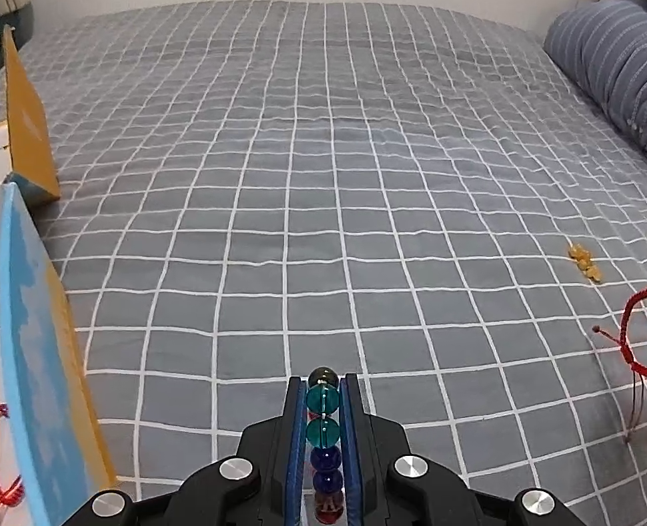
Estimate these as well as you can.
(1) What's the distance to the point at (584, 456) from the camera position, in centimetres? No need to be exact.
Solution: Looks like 22 cm.
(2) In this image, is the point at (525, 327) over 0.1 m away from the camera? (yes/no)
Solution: yes
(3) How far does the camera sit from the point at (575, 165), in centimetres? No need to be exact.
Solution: Approximately 53 cm.
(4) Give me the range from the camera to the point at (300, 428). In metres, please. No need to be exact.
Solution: Roughly 0.09 m.
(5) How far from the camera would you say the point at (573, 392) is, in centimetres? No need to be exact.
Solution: Estimated at 25 cm.
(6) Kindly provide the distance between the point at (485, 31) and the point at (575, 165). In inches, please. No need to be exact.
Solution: approx 23 in
